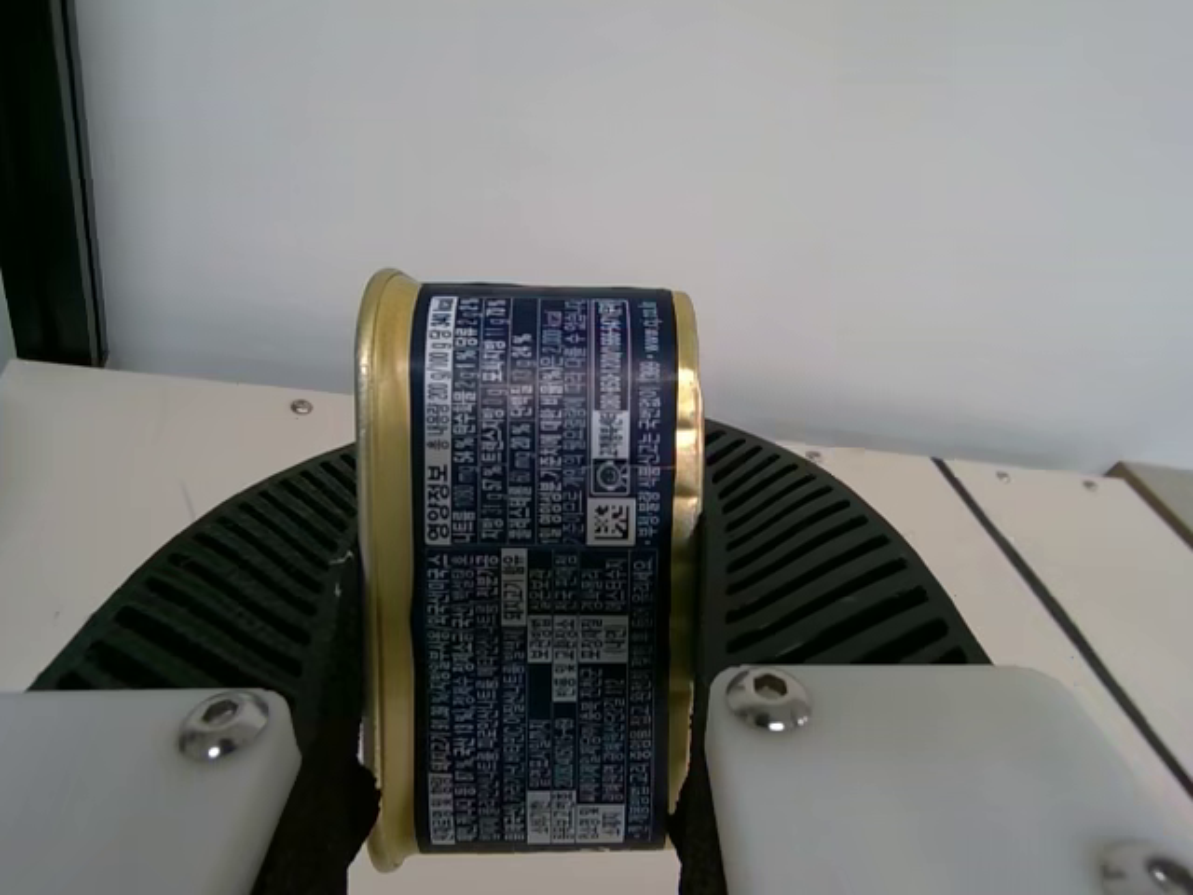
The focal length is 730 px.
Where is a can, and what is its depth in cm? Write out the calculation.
Position in the image: (532, 414)
Edge pixels: (529, 288), (529, 849)
Size in the image = 849 − 288 = 561 px
Real size ≈ 8.2 cm
Depth = focal length × real size / size in the image = 730 × 8.2 / 561 = 10.7 cm
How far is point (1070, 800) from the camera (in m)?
0.059
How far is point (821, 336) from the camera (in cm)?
65.6
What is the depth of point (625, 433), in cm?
9.9
